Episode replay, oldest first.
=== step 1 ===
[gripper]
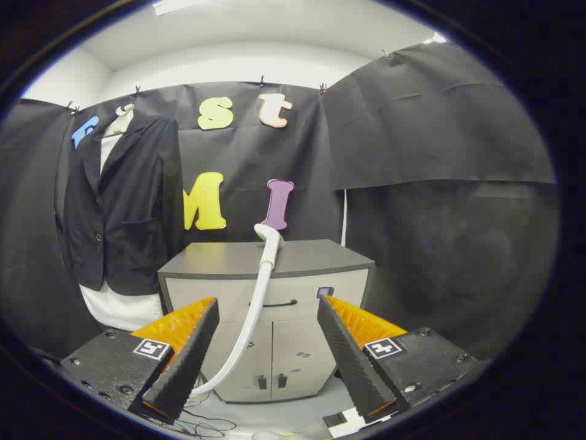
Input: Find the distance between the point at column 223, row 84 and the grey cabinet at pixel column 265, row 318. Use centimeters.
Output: About 132 centimetres.
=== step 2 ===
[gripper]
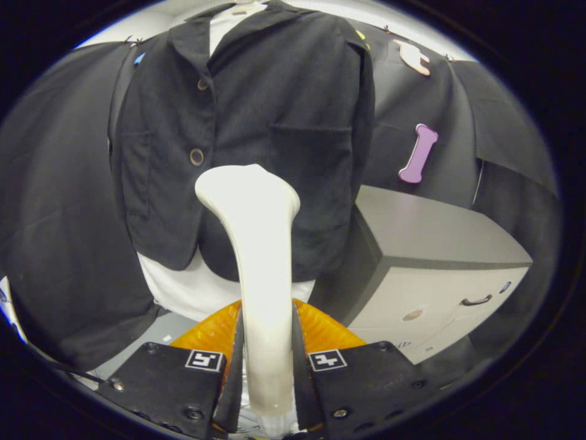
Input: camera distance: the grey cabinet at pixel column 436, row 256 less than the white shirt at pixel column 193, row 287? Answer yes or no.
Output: Yes.
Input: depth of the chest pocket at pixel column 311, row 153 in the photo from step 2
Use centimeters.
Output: About 22 centimetres.
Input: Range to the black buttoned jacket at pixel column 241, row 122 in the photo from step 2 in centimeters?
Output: About 21 centimetres.
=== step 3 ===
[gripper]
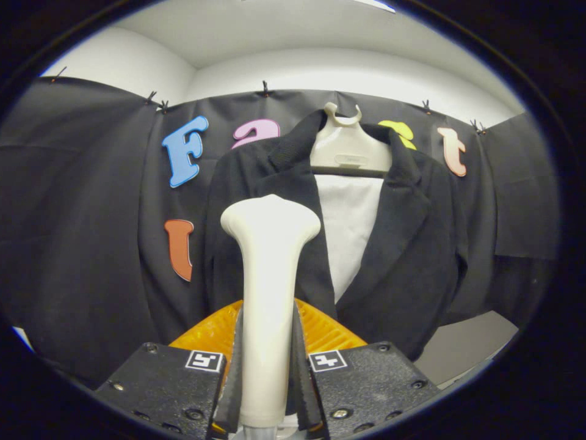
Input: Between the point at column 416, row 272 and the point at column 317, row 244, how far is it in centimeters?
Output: About 15 centimetres.
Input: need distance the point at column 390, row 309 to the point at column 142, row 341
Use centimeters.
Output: About 108 centimetres.
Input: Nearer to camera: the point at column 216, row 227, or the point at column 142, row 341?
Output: The point at column 216, row 227.
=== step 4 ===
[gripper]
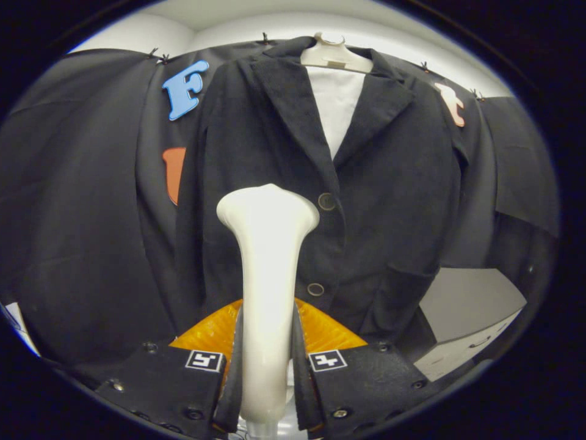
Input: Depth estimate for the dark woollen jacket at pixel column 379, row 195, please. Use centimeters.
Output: About 23 centimetres.
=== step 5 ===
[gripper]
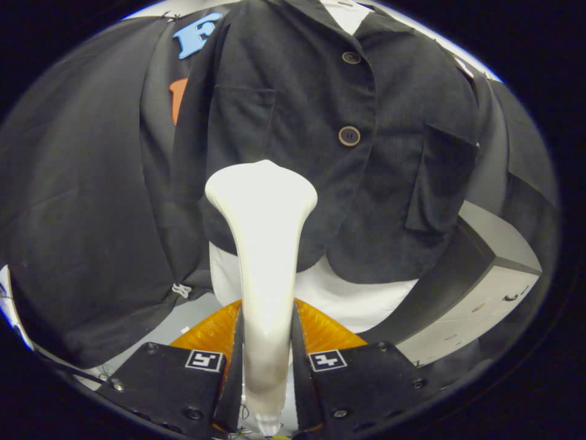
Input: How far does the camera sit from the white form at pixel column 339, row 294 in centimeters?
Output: About 28 centimetres.
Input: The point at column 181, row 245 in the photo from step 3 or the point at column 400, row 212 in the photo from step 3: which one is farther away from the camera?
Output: The point at column 181, row 245 in the photo from step 3.
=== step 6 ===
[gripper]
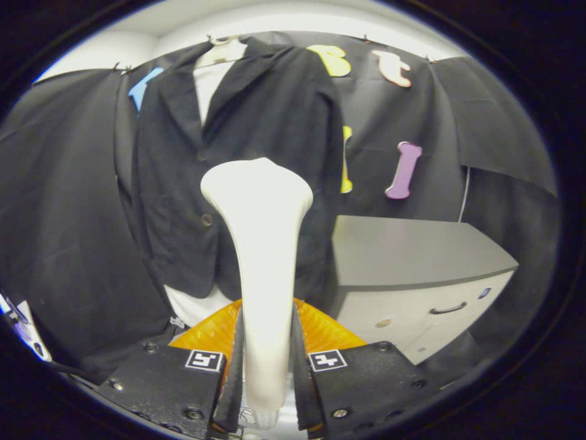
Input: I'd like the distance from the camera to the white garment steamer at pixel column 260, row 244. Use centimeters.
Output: About 13 centimetres.
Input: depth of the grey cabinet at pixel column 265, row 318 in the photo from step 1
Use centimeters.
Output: About 42 centimetres.
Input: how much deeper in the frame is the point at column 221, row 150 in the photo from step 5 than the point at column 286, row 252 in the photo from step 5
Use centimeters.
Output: About 8 centimetres.
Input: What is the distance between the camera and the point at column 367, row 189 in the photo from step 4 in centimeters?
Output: About 22 centimetres.
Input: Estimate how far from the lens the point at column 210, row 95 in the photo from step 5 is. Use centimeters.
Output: About 19 centimetres.
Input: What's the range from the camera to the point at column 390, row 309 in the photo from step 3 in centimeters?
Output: About 21 centimetres.
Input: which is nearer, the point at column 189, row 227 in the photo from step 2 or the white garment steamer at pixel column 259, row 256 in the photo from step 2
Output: The white garment steamer at pixel column 259, row 256 in the photo from step 2.
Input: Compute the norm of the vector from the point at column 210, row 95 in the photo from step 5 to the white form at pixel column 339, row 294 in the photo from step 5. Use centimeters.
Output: About 38 centimetres.
